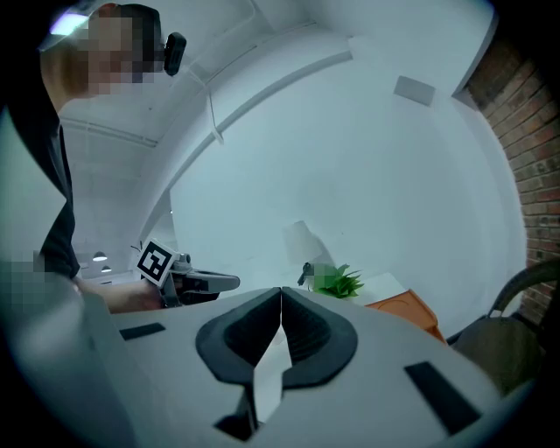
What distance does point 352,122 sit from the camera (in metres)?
0.567

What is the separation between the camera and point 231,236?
89.8 cm

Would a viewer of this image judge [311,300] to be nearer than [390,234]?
Yes

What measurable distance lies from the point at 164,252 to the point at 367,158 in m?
0.810

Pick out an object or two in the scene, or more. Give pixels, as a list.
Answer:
- organiser (405, 308)

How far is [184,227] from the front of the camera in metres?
1.191

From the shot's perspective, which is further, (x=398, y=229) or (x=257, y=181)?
(x=257, y=181)

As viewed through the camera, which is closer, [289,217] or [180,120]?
[289,217]

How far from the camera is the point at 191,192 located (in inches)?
44.55

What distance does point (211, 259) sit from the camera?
1.004m

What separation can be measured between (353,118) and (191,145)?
1.441 m

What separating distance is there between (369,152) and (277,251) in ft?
2.375

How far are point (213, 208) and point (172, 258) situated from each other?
89.1 cm

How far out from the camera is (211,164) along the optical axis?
100.1 cm

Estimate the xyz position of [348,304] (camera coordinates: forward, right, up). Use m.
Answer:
(0.074, 0.045, -0.055)

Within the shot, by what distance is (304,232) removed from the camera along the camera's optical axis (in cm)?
55.1

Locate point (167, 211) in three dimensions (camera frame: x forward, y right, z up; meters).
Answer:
(1.750, -1.855, 0.175)

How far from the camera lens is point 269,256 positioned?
30.38 inches
